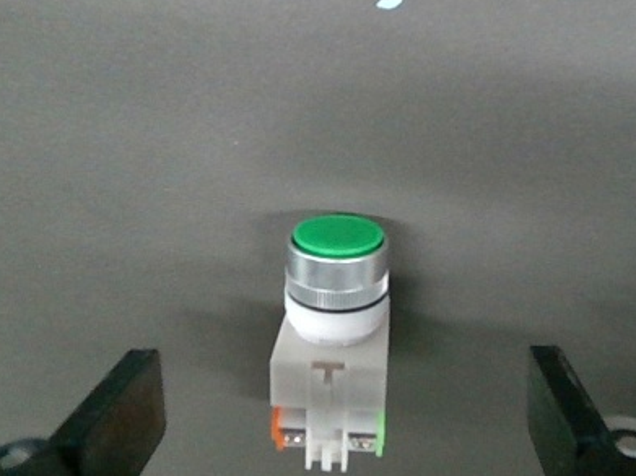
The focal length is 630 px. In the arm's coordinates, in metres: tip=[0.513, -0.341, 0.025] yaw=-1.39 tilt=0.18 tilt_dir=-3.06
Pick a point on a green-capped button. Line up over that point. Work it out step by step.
Green-capped button: at (335, 324)
Where the gripper would land: (347, 389)
Gap right in the picture ≈ -0.003 m
Gap up in the picture ≈ 0.018 m
Picture right, in the arm's axes = (cos(yaw), sin(yaw)) = (cos(-1.39), sin(-1.39)) = (0.180, -0.984)
Picture up, in the arm's axes = (-sin(yaw), cos(yaw)) = (0.984, 0.180)
Move = gap right × picture right + gap up × picture up = -0.003 × (0.180, -0.984) + 0.018 × (0.984, 0.180) = (0.017, 0.006) m
New position = tip + move = (0.513, -0.341) + (0.017, 0.006) = (0.530, -0.335) m
Distance to move = √(0.017² + 0.006²) = 0.018 m
Lined up already (within 0.02 m)? 0.018 < 0.02, so yes
